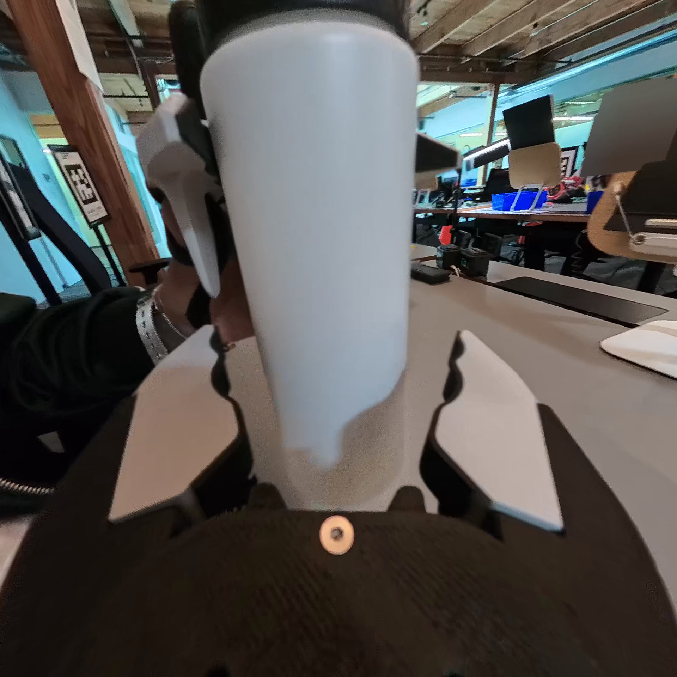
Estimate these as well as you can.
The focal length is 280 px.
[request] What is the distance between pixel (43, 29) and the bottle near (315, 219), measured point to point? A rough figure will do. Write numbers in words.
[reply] Two hundred two centimetres
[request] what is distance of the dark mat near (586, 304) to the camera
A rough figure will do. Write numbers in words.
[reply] Fifty centimetres
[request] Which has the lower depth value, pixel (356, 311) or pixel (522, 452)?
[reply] Pixel (522, 452)
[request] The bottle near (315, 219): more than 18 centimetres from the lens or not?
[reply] No
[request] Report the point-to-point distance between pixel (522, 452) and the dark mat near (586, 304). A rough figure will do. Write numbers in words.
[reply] Fifty-nine centimetres
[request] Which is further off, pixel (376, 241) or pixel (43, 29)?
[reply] Pixel (43, 29)
